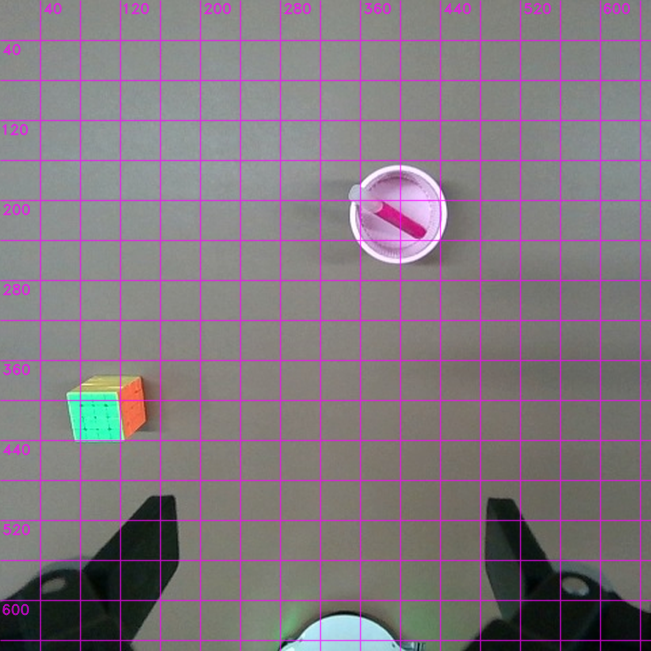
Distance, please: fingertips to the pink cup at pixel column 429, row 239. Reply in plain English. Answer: Right now, the pink cup at pixel column 429, row 239 is 38.6 cm from the gripper tips.
